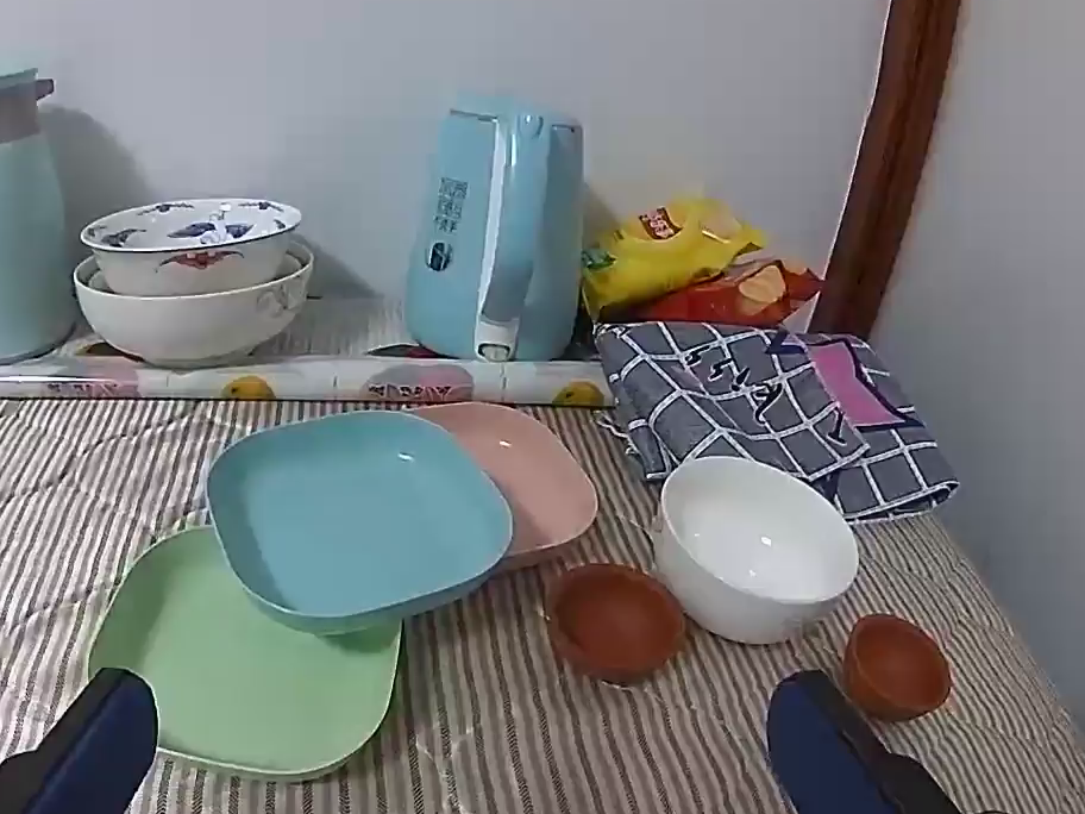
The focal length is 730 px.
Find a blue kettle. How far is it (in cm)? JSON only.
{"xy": [499, 238], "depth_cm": 47.2}
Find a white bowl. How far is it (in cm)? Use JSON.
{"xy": [757, 555], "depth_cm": 41.9}
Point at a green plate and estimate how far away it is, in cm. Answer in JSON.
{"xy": [253, 694], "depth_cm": 32.5}
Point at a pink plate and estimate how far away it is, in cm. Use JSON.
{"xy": [545, 484], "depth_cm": 46.3}
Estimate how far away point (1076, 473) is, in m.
0.462
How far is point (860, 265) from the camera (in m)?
0.715
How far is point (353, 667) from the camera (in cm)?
34.2
